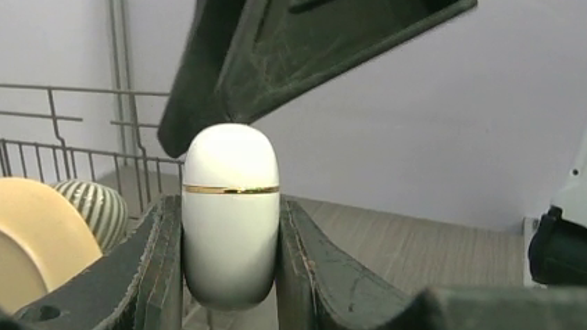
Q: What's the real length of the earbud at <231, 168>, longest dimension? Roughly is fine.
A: Approximately 4 centimeters.
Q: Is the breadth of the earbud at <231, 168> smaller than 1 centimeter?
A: no
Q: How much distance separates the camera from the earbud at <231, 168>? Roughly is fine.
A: It's about 12 centimeters away.
